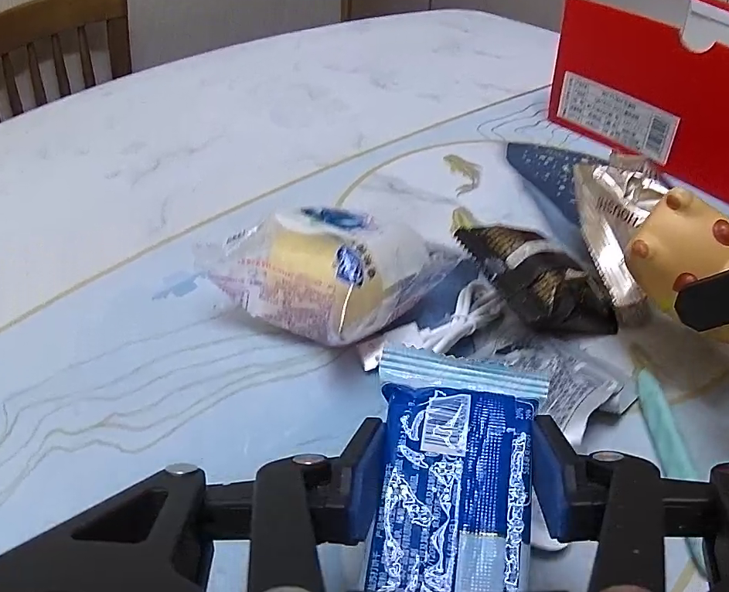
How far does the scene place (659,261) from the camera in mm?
199

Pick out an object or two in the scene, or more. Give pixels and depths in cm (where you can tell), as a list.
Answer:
- dark brown packet [533,273]: 22.2 cm
- green pen [665,420]: 20.2 cm
- white cable [471,320]
- bread packet [325,273]: 21.9 cm
- blue snack packet [452,505]: 13.5 cm

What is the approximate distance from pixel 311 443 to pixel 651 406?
5.33 inches

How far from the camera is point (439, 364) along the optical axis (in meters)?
0.16

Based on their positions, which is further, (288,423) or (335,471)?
(288,423)

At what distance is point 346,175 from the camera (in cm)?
36.3

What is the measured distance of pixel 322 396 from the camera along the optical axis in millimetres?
229

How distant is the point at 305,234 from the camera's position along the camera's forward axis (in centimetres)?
23.1

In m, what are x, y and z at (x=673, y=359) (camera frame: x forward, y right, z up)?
(0.238, 0.141, -0.030)

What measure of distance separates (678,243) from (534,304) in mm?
61

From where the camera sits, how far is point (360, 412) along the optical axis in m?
0.22

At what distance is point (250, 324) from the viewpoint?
0.26m

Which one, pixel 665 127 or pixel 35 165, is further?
pixel 35 165

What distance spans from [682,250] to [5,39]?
1.09 metres

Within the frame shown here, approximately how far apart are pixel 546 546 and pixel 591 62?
35.3 centimetres

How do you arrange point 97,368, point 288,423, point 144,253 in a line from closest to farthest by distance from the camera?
point 288,423 → point 97,368 → point 144,253

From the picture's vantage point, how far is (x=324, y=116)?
0.44 meters

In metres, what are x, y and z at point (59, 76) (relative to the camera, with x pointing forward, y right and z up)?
(0.973, -0.619, 0.423)
